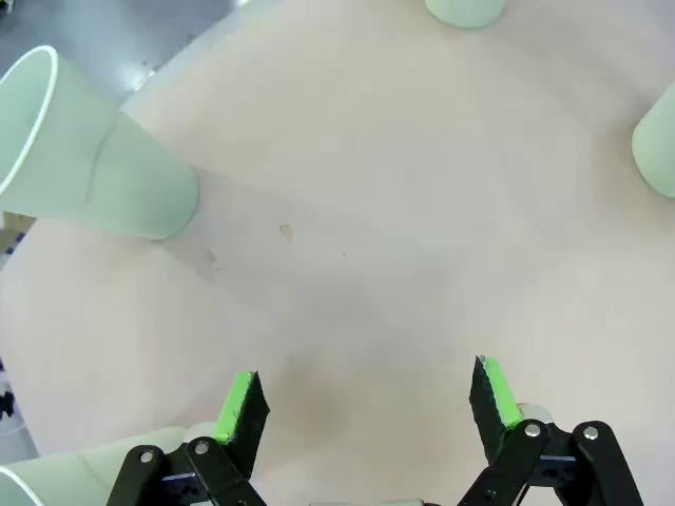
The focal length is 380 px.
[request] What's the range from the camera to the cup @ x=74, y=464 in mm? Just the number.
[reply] 143
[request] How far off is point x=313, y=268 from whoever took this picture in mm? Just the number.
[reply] 254
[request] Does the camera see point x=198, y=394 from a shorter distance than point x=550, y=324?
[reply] No
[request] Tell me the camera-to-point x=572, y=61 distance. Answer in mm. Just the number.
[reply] 239
